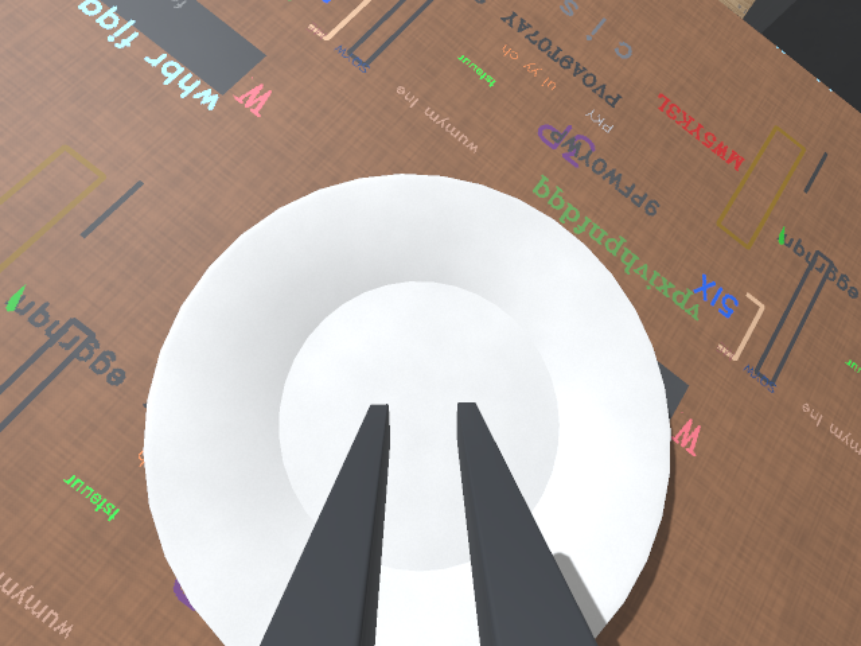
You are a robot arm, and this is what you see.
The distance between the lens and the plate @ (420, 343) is 208 mm.
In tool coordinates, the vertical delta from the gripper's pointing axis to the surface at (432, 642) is 99 mm down.
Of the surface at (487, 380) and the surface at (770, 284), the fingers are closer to the surface at (487, 380).
